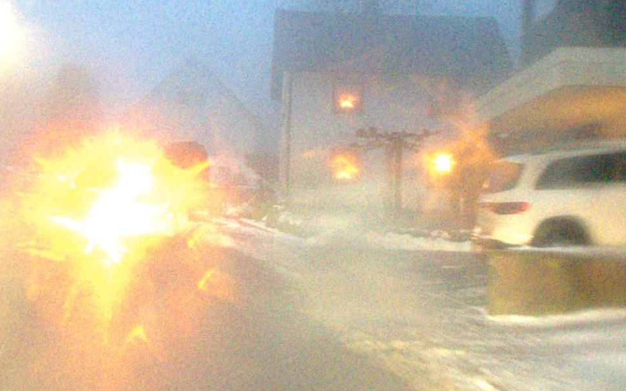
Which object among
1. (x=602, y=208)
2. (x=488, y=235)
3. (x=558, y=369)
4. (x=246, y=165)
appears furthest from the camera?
(x=246, y=165)

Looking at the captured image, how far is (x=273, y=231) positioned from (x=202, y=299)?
45.9 feet

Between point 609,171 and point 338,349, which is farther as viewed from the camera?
point 609,171

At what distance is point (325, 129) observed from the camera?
42.3 metres

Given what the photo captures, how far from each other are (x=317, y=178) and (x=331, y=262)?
22887 mm

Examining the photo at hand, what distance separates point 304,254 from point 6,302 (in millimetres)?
8476

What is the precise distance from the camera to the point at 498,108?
18.8 meters

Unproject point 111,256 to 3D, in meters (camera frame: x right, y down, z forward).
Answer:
(-3.99, 1.15, 20.50)

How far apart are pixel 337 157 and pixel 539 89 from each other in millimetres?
26904

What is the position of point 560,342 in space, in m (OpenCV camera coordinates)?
(2.35, 1.34, 10.35)

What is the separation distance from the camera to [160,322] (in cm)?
1104

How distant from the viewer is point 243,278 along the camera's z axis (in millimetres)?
15801

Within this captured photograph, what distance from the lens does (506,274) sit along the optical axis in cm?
1238

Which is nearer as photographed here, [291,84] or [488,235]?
[488,235]

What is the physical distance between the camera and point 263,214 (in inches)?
1162

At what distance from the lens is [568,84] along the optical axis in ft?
47.9

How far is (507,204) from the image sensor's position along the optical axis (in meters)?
13.3

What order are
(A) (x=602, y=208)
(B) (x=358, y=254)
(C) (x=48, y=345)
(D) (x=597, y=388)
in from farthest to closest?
(B) (x=358, y=254), (A) (x=602, y=208), (C) (x=48, y=345), (D) (x=597, y=388)

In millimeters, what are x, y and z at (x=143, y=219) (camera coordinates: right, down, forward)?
(-3361, 454, 20642)

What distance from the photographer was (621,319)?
11836 millimetres

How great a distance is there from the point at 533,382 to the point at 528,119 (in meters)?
11.7

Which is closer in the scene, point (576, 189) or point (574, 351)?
point (574, 351)

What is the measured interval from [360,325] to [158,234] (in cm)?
1069
